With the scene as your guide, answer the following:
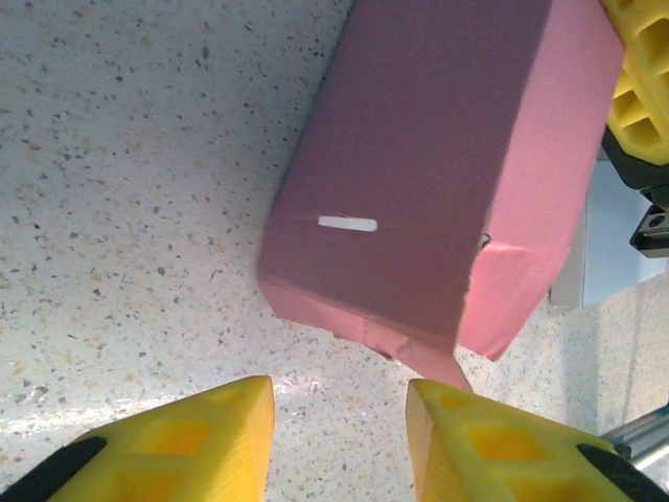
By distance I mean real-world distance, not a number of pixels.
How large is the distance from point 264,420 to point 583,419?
49.7cm

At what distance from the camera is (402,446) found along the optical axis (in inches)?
11.60

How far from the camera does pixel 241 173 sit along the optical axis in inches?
8.17

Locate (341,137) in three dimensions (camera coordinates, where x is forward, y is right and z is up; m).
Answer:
(0.187, 0.003, 0.052)

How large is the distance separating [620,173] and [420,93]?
7.8cm

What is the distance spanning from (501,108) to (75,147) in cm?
16.4

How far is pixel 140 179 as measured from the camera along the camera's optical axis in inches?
7.16

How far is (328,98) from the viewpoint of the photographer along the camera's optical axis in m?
0.210

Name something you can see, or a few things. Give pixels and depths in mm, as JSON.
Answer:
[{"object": "pink box", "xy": [439, 157], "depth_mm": 132}]

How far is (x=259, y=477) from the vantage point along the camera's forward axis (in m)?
0.080

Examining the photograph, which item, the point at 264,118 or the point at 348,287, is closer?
the point at 348,287

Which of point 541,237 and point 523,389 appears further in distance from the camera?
point 523,389

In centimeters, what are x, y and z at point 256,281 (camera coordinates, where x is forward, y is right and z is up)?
(21.8, -4.2, -1.7)

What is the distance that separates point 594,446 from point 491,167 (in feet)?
0.247

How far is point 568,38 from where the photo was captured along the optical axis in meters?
0.116

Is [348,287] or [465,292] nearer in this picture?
[465,292]

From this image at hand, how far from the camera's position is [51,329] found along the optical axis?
0.169 m

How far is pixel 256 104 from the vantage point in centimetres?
20.8
